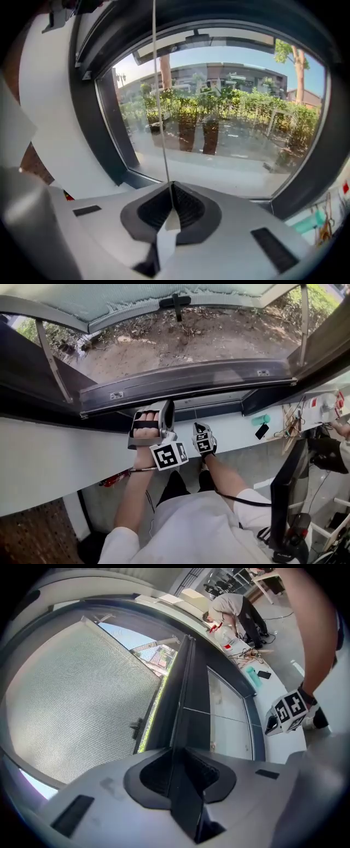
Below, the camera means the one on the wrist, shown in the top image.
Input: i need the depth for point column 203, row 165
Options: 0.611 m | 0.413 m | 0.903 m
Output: 0.611 m
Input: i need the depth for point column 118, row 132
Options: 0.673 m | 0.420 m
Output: 0.420 m
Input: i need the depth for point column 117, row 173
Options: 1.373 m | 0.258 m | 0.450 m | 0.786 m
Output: 0.450 m
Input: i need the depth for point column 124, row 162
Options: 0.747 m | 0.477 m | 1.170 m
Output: 0.477 m
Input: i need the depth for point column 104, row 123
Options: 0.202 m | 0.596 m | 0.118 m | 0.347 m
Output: 0.347 m
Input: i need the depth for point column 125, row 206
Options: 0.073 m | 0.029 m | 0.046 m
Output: 0.046 m
